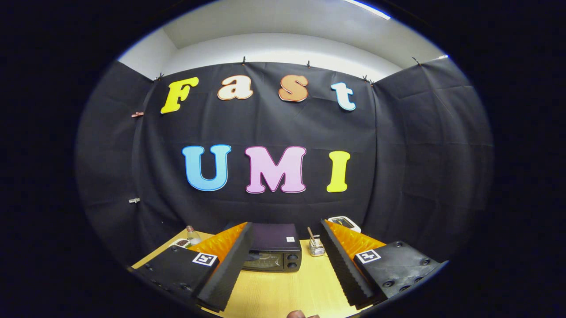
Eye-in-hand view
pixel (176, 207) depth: 26.7 in
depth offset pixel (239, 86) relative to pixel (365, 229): -4.8 in
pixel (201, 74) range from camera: 25.9 in
